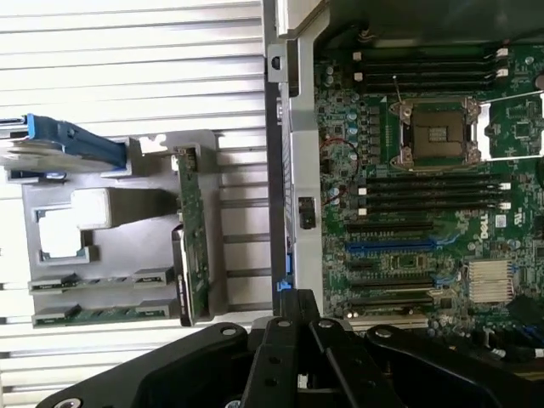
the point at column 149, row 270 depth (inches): 14.2
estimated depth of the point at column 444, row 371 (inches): 3.3
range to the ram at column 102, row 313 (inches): 14.4
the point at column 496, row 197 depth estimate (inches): 13.9
